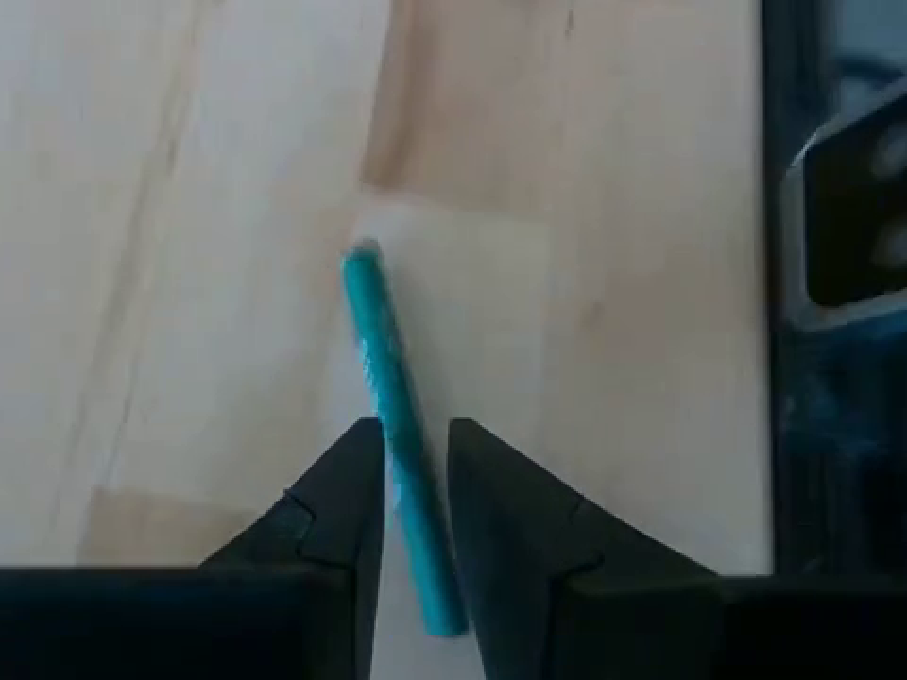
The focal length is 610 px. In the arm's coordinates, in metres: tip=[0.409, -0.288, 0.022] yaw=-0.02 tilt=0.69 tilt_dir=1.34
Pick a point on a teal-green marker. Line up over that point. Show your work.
Teal-green marker: at (392, 386)
Going straight down, the gripper lands at: (409, 460)
Offset right in the image: about -0.003 m
Offset up in the image: about 0.015 m
Image right, in the arm's axes = (cos(yaw), sin(yaw)) = (cos(-0.02), sin(-0.02)) = (1.000, -0.020)
Image up, in the arm's axes = (-sin(yaw), cos(yaw)) = (0.020, 1.000)
Move = offset right * image right + offset up * image up = -0.003 * (1.000, -0.020) + 0.015 * (0.020, 1.000) = (-0.003, 0.015) m
Target = tip + move = (0.409, -0.288) + (-0.003, 0.015) = (0.406, -0.273) m
Length of the move = sqrt((-0.003)^2 + 0.015^2) = 0.015 m
Lined up before moving (within 0.02 m)? 0.015 < 0.02, so yes
